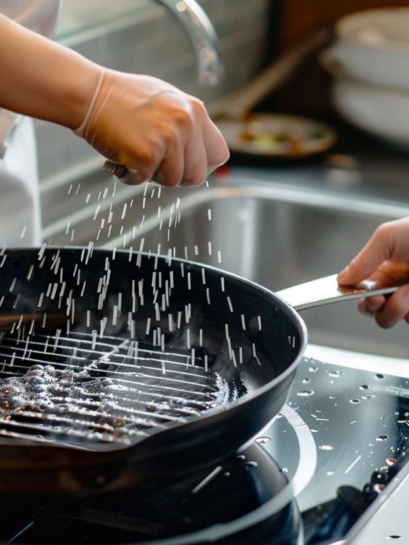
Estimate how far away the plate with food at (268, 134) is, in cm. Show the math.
Edges: (221, 132), (335, 137)
True size ≈ 25.9 cm
Size in pixels = √((335 − 221)² + (137 − 132)²) = 114 px
Focal length ≈ 890 px
Distance from the camera = focal length × true size / size in pixels = 890 × 25.9 / 114 = 202.2 cm
